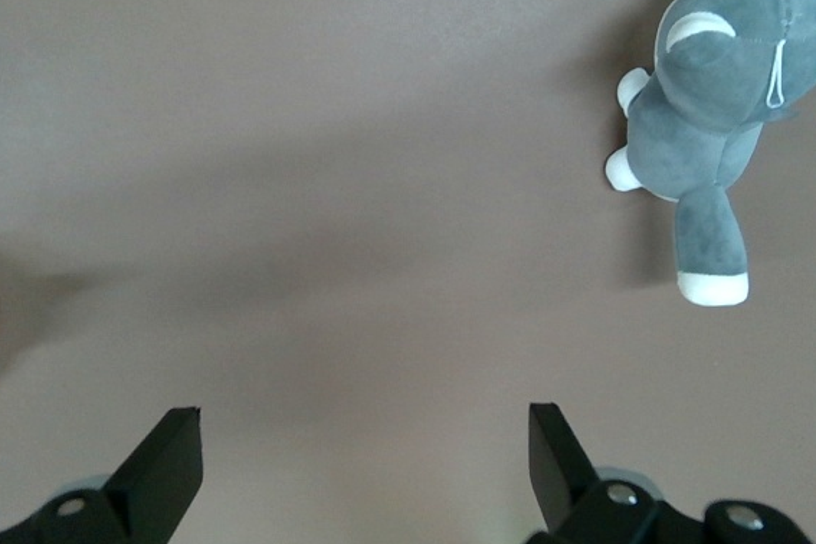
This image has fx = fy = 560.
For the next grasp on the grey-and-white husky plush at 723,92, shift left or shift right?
Should be right.

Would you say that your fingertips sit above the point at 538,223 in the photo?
No.

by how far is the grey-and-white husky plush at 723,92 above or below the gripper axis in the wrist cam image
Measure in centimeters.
Roughly 11.5 centimetres up.

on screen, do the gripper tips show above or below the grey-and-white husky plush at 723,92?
In the photo, the gripper tips are below the grey-and-white husky plush at 723,92.

